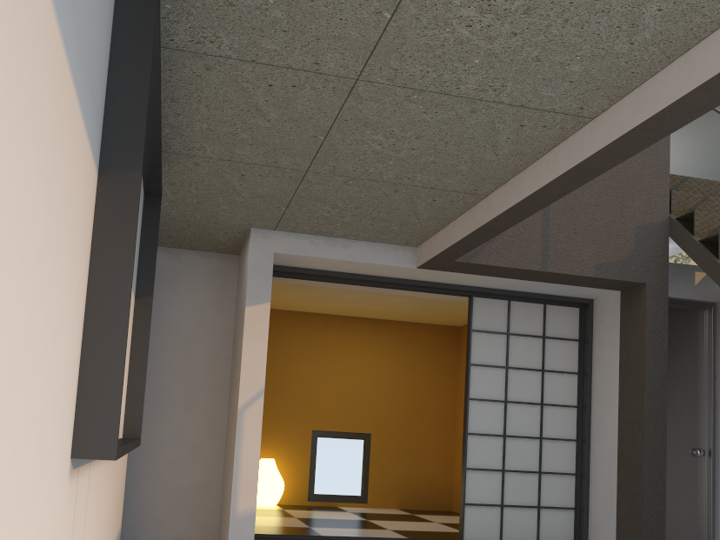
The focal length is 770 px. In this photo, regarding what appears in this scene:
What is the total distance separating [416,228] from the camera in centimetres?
488

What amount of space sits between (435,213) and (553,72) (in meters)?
1.77

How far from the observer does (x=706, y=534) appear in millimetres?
5560

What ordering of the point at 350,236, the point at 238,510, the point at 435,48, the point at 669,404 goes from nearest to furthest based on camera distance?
the point at 435,48, the point at 238,510, the point at 350,236, the point at 669,404

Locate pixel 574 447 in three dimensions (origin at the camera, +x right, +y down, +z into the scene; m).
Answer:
(1.66, 1.37, 5.85)

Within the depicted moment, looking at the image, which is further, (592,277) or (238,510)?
(592,277)

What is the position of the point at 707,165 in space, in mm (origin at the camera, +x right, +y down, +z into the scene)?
(3076, -912, 7007)

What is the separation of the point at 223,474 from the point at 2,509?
4613mm

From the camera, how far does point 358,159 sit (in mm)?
3782

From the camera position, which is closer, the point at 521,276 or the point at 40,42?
the point at 40,42

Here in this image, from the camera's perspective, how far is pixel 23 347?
114 cm

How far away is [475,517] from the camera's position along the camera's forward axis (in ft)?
18.2

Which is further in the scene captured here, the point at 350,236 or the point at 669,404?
the point at 669,404

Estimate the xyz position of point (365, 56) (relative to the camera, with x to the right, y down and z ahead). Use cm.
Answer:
(2, -75, 280)

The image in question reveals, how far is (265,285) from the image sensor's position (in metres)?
5.03

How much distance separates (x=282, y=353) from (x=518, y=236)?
12.0 feet

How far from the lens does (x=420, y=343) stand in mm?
8552

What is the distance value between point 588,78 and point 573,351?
3.50 meters

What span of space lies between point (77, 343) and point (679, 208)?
4.82 m

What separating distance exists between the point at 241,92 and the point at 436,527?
4.61m

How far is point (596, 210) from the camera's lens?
17.7ft

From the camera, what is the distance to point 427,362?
8.52 m

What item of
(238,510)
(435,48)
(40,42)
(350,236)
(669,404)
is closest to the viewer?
(40,42)
